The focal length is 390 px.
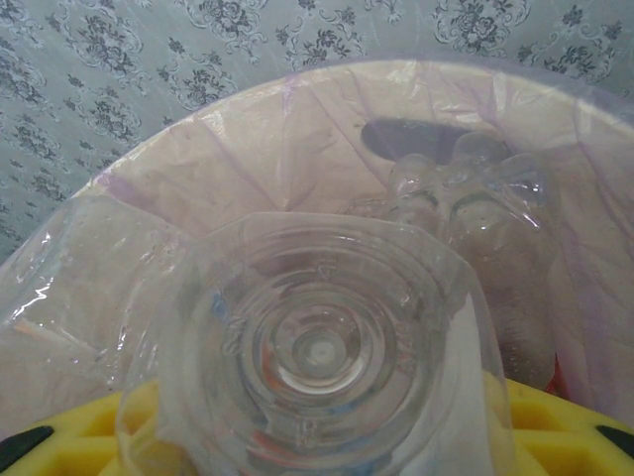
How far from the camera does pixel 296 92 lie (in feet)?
0.58

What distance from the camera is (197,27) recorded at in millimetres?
301

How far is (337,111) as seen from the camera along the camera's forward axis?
17.9cm

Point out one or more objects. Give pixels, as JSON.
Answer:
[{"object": "clear bottle", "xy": [317, 347]}]

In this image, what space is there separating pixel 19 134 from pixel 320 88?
0.41 meters

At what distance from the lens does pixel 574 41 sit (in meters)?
0.28

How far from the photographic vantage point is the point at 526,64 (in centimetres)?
29.6

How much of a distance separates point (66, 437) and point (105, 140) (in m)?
0.42

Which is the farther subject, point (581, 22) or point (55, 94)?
point (55, 94)

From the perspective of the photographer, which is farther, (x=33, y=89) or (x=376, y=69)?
(x=33, y=89)

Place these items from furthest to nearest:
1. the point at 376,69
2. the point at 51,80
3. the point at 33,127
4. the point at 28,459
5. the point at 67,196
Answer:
the point at 67,196
the point at 33,127
the point at 51,80
the point at 376,69
the point at 28,459

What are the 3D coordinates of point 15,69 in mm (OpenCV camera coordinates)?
(-277, -154, 351)

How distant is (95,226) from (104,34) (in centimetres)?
23.0

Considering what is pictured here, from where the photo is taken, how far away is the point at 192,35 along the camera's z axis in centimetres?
30.6

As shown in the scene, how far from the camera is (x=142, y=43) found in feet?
1.04

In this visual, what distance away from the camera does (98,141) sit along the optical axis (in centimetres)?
41.6

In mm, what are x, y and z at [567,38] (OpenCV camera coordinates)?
(180, -145, 277)
